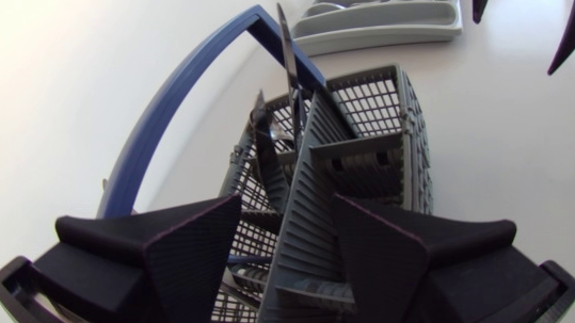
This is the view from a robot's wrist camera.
Query: What depth would a depth sensor at the camera report for the surface at (256, 77) in mm? No need to be exact. Answer in a sentence.
Result: It's roughly 572 mm from the lens.
Query: Depth reading at the grey divider wall at (301, 219) in mm? No need to be exact. Answer in a sentence.
Result: It's roughly 159 mm from the lens.
Query: The surface at (402, 82): more than 200 mm from the lens or not?
Result: No.
Query: Can you tell how far the surface at (394, 5) is from the camera in mm? No need to be exact. Answer in a sentence.
Result: It's roughly 321 mm from the lens.
